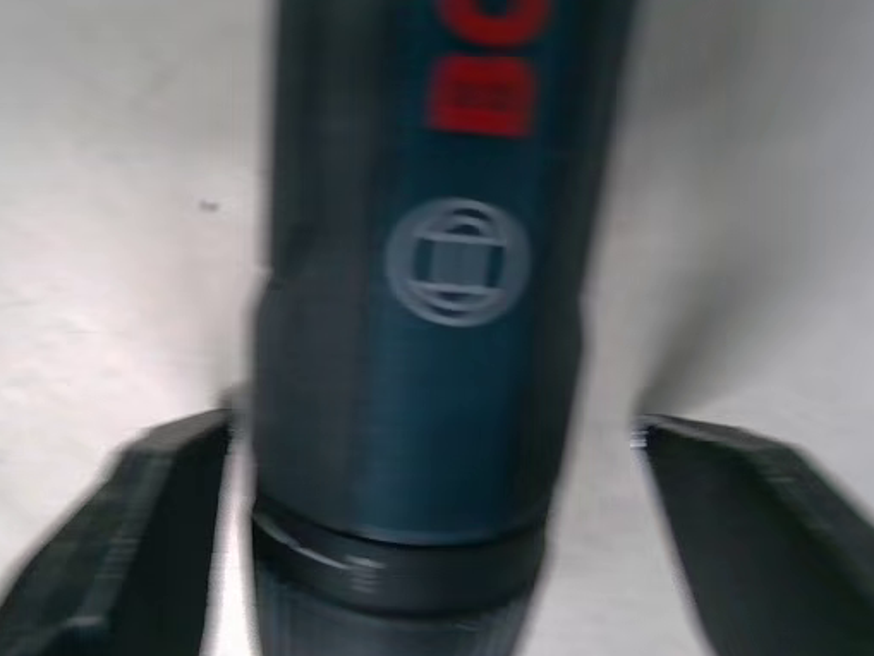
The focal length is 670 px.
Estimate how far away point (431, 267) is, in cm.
6.7
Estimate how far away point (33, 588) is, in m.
0.06
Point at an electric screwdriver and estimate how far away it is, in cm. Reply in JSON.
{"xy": [449, 76], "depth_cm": 6.1}
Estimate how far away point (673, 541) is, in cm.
9.3
